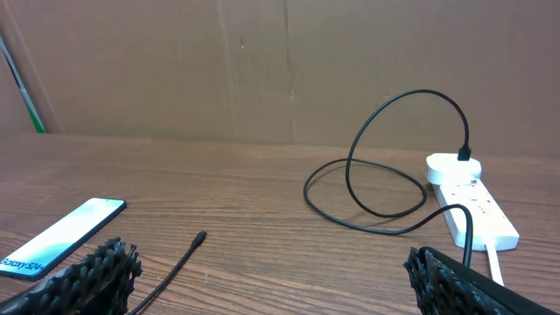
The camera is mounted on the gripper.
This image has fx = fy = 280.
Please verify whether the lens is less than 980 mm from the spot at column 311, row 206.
yes
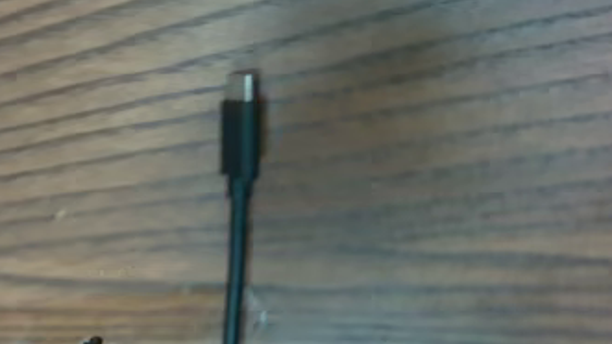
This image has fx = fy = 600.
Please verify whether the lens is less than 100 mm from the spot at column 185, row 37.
no
